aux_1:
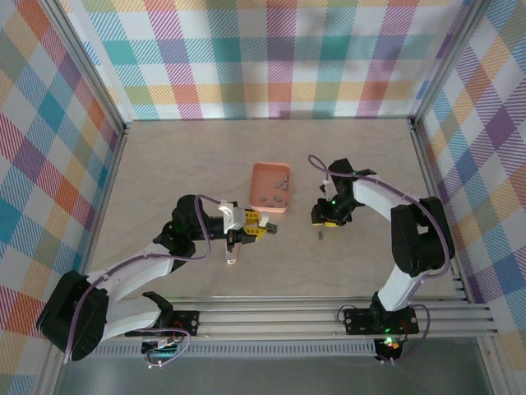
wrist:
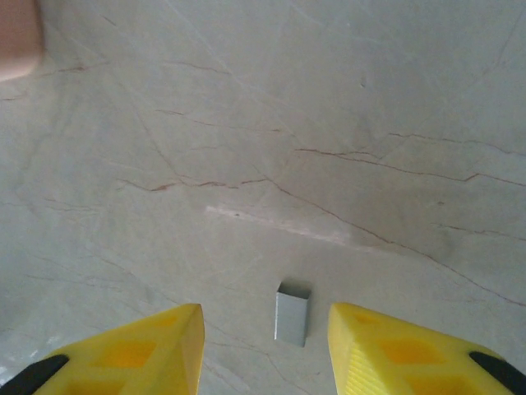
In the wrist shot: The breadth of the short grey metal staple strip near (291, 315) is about 0.014 meters.
